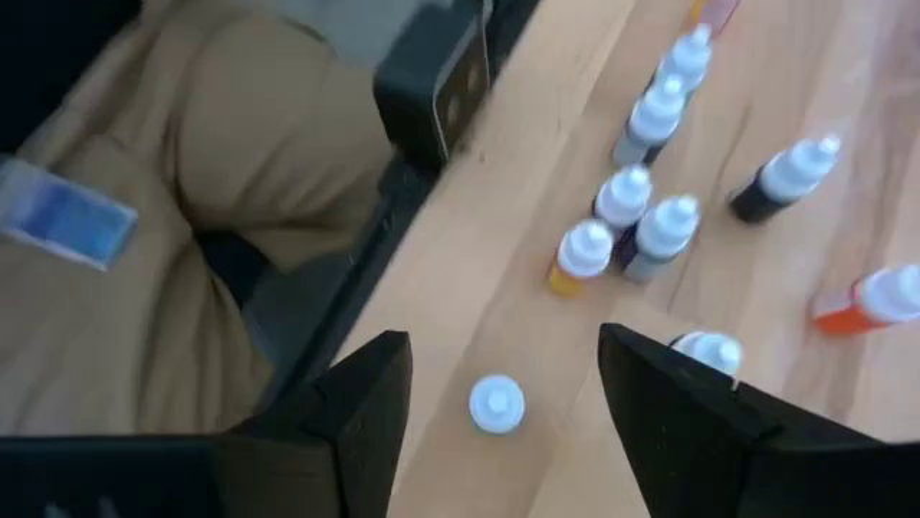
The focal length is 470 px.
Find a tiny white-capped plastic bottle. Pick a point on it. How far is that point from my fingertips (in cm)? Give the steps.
Where the fingertips would meet: at (507, 341), depth ≈ 10.9 cm
Tiny white-capped plastic bottle: at (857, 310), depth ≈ 16.5 cm
Ahead = object depth - fingertip depth = 16.5 - 10.9 = 5.6 cm
Right of the fingertips ≈ 13.0 cm
Down from the fingertips ≈ -0.1 cm
Distance = √(ahead² + right² + down²) = √(5.6² + 13.0² + (-0.1)²) = 14.2 cm
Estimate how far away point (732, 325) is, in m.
0.186
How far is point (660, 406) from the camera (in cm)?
8.0
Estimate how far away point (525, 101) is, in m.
0.223
